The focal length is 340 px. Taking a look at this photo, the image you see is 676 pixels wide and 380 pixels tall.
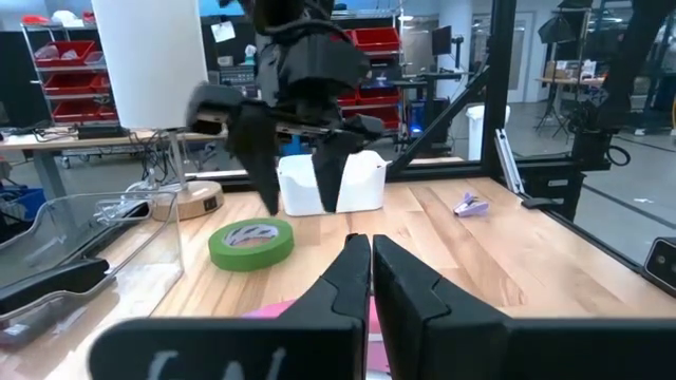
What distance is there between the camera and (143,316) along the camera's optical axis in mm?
376

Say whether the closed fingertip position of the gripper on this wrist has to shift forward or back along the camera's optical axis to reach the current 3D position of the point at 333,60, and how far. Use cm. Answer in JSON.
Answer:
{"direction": "forward", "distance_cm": 14.3}

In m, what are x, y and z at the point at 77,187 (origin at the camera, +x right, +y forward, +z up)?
(-2.488, 3.200, 0.059)

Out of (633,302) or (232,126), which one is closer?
(232,126)

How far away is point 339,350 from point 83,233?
65.7cm

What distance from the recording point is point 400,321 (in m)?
0.075

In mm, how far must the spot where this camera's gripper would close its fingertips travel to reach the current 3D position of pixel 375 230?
442

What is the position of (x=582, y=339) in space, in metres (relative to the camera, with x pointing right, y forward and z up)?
(0.025, 0.035, -0.015)

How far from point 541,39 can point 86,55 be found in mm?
6028

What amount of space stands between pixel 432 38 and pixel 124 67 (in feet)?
11.866

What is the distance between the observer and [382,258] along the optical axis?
0.089 meters

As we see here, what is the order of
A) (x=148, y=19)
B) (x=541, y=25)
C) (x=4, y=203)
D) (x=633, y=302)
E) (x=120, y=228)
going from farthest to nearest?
(x=541, y=25) → (x=4, y=203) → (x=120, y=228) → (x=148, y=19) → (x=633, y=302)

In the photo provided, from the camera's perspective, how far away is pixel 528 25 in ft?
15.503

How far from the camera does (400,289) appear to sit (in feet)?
0.240

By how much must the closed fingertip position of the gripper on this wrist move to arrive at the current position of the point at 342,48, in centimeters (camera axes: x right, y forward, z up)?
(-0.9, 14.6, 12.8)

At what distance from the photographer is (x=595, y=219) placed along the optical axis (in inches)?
93.66

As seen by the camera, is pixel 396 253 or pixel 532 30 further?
pixel 532 30

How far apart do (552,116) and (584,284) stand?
5.152 metres

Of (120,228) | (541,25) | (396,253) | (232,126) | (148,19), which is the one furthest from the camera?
(541,25)

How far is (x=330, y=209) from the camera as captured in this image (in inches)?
11.96

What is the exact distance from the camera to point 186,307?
1.271 feet

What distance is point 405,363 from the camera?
0.241 ft

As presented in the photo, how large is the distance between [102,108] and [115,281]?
499.5cm

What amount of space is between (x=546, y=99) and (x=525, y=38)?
0.915m

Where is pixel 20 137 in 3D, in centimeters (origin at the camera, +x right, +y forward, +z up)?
(-194.2, 205.4, 33.9)

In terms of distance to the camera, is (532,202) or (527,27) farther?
(527,27)

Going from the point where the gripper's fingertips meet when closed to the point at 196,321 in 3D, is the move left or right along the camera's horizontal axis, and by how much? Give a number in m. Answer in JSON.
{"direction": "left", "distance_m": 0.025}
